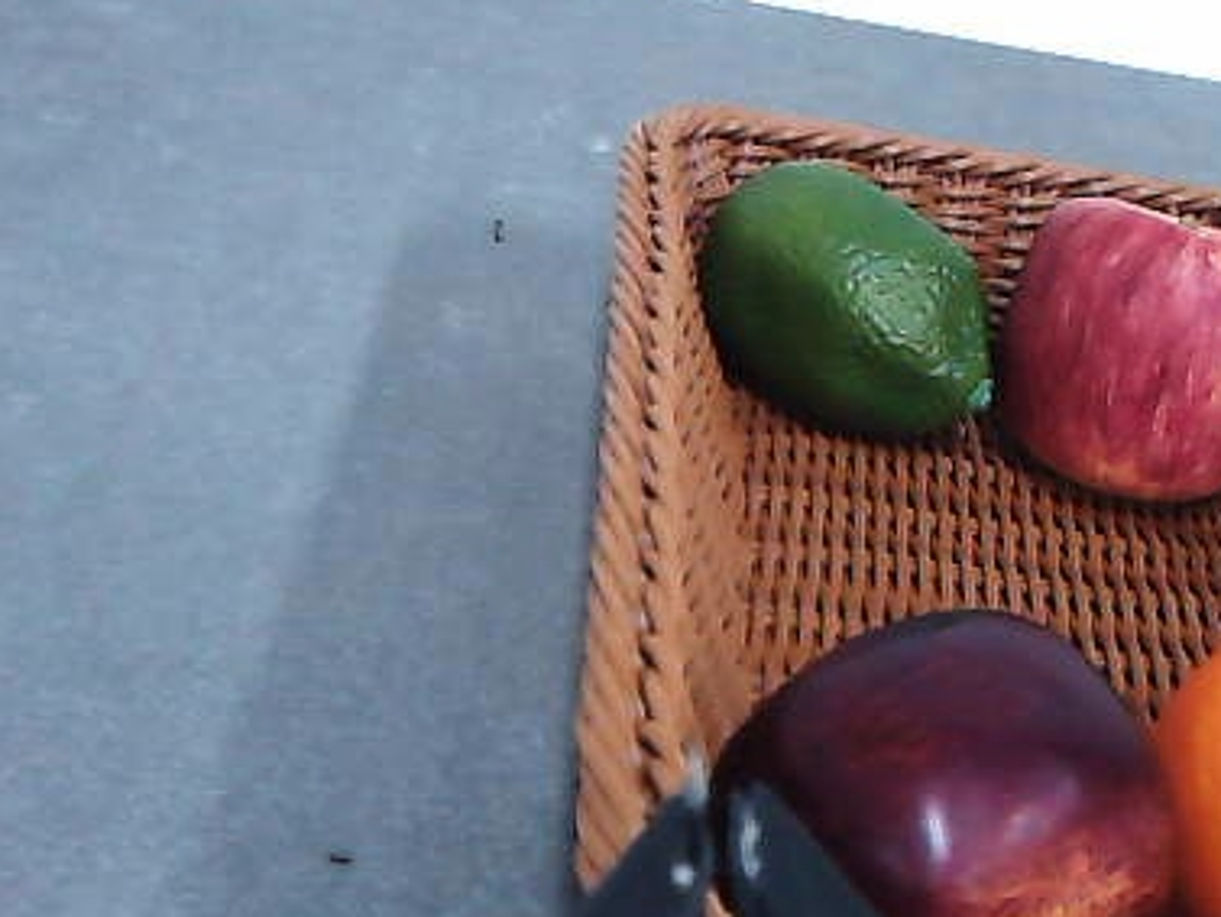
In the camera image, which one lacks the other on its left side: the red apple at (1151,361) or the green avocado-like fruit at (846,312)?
the green avocado-like fruit
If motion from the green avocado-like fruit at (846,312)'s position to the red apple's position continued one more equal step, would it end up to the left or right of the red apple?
right
